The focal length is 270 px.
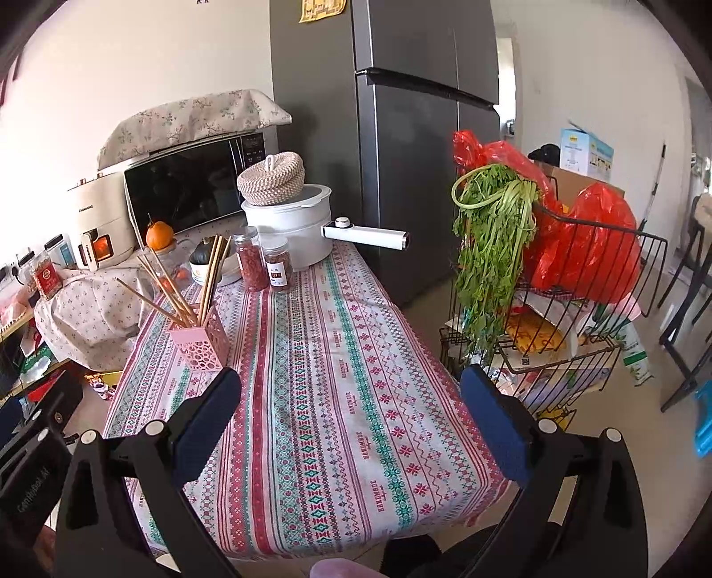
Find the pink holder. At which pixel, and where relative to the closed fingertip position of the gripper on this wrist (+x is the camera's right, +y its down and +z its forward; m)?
[200,342], offset (-0.245, 0.042, 0.263)

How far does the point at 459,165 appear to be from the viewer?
40.0 centimetres

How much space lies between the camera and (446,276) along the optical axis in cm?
115.7

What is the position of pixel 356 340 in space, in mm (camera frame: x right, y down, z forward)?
(9, 82, 485)

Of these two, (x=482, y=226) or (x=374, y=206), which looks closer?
(x=482, y=226)

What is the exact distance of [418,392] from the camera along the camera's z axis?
368mm

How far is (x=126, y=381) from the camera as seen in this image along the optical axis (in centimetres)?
38.6

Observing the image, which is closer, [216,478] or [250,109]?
[216,478]

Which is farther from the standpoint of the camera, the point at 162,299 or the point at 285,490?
the point at 162,299

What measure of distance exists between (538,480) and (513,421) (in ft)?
0.083

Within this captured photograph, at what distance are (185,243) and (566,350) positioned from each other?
907 mm

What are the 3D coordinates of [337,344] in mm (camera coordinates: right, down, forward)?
(-24, 88, 478)

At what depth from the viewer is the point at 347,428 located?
12.99 inches

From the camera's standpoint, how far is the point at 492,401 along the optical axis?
81 mm

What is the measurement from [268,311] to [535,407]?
0.557 m

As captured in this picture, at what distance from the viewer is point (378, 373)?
41.0 cm

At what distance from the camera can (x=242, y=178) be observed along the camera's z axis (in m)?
0.577

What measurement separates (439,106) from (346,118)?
326 mm
